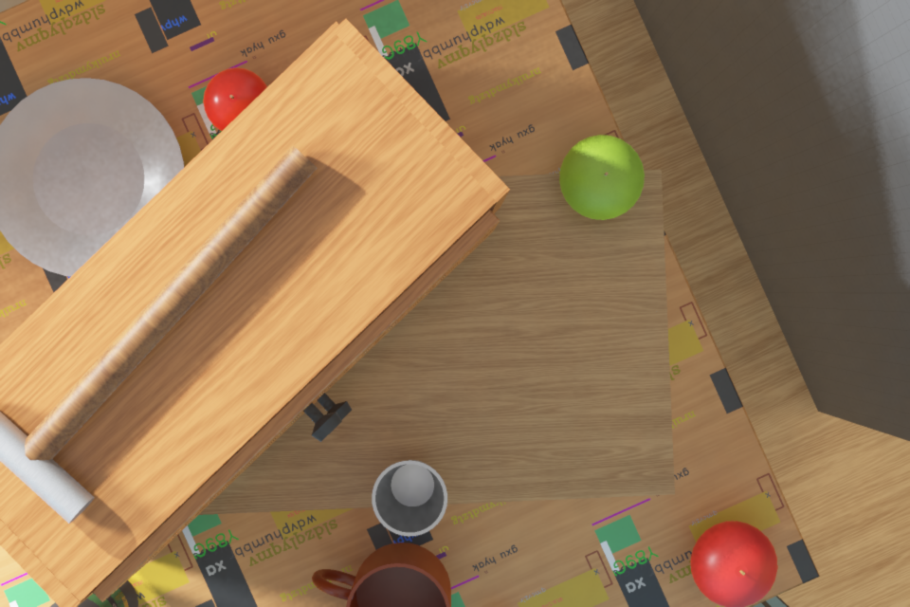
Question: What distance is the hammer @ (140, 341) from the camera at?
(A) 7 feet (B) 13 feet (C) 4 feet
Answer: (C) 4 feet

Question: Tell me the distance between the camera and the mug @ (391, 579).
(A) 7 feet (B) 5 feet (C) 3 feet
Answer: (B) 5 feet

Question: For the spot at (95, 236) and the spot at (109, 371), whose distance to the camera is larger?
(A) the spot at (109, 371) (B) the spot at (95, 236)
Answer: (B) the spot at (95, 236)

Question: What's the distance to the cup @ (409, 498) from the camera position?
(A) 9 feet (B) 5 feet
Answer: (B) 5 feet

